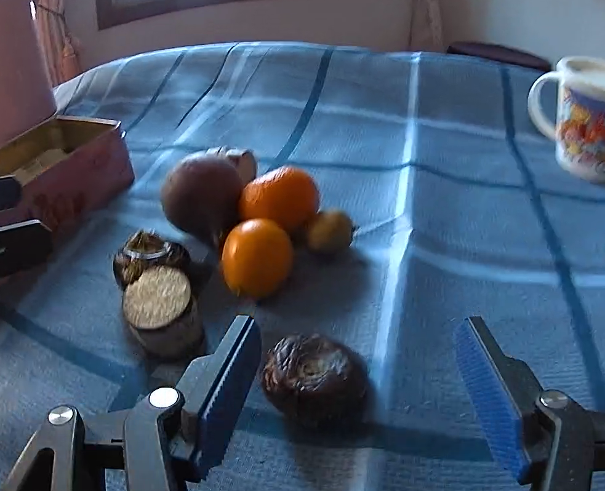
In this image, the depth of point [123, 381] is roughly 15 cm.
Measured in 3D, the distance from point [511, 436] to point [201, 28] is 150 cm.
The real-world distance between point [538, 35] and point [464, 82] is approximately 213 cm.
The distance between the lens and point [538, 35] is 170 cm.
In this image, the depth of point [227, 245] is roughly 18 cm.
